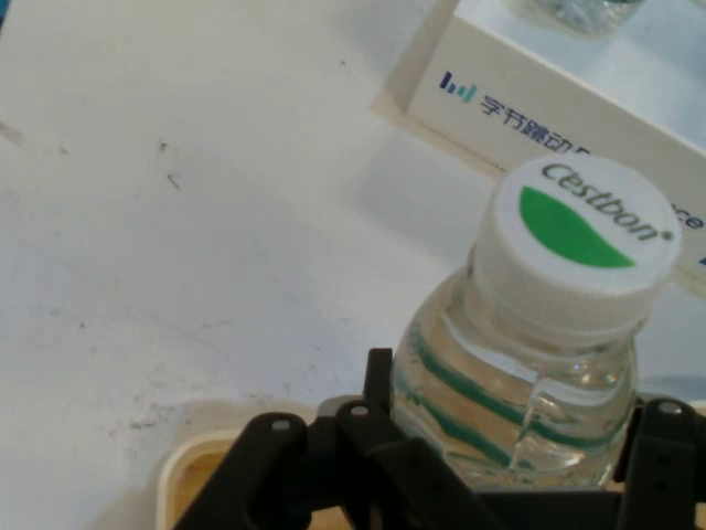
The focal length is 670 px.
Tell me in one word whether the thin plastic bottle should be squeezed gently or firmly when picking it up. Gently
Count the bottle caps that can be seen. Just one
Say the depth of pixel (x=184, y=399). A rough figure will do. I'd estimate 0.31 meters.
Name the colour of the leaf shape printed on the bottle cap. Bright green
